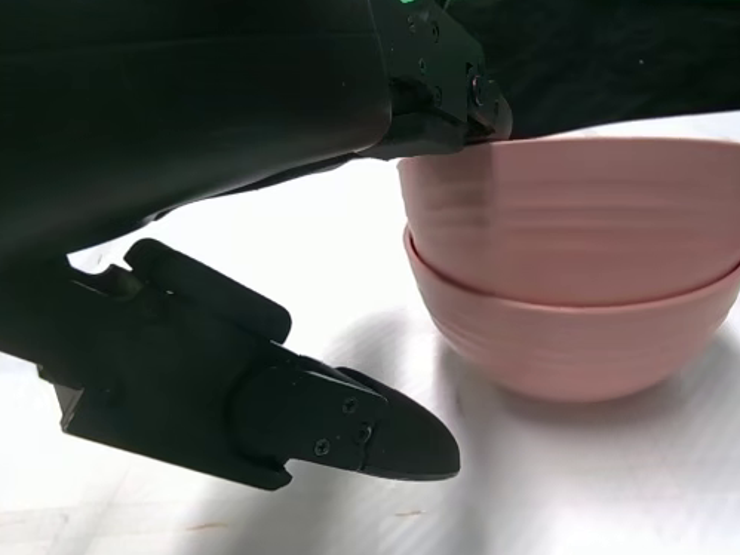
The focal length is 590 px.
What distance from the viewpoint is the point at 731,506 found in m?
0.16

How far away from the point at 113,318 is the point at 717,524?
0.16 m

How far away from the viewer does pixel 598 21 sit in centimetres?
75.4

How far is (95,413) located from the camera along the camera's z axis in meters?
0.09

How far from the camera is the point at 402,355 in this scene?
243 millimetres

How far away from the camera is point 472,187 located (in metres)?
0.16

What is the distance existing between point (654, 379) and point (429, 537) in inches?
3.38

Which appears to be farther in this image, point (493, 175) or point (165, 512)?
point (165, 512)

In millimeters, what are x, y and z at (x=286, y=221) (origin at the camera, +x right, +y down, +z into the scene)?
(-53, -36, 386)

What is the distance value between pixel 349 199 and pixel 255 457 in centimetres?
31.9

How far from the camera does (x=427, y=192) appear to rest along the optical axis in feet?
0.56

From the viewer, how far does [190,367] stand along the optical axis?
0.307ft

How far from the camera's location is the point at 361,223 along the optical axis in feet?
1.22

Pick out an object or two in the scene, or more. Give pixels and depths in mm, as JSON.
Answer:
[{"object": "top bowl", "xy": [589, 205], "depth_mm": 149}]

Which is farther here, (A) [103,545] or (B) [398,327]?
(B) [398,327]

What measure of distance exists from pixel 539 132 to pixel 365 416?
78.9 centimetres

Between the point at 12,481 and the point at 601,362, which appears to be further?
the point at 12,481

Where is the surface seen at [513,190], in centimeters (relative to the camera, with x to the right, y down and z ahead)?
(3.8, -2.3, 15.3)
